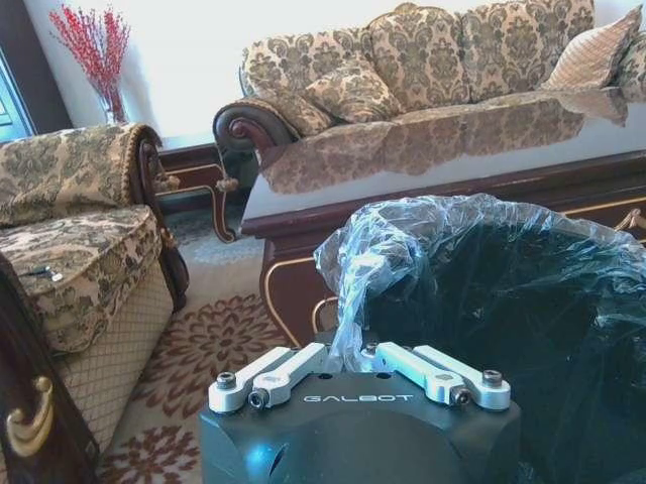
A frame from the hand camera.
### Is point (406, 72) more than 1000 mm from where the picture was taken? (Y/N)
Y

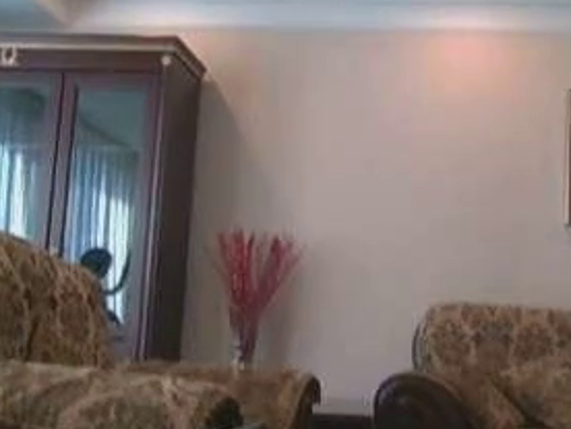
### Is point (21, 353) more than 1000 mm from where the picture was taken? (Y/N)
Y

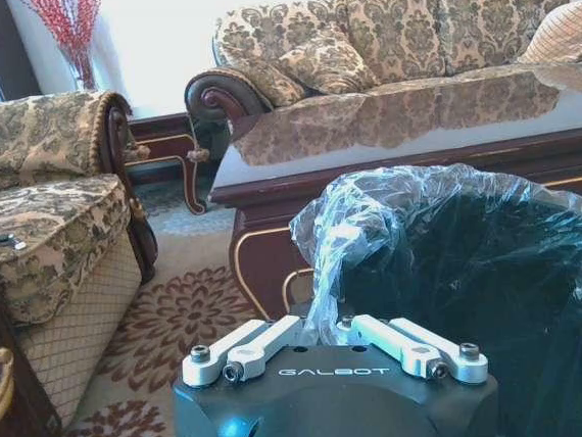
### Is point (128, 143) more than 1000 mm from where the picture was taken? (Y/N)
Y

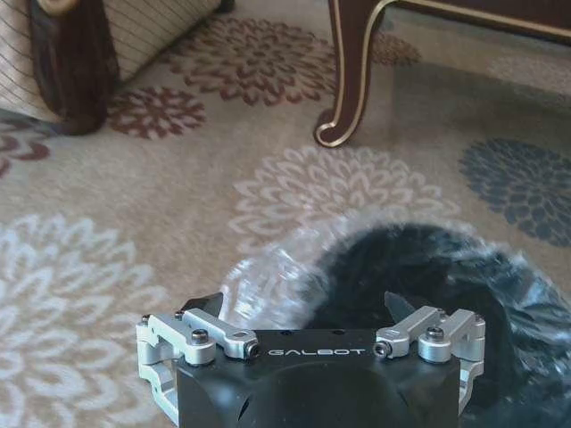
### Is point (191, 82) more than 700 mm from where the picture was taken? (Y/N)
Y

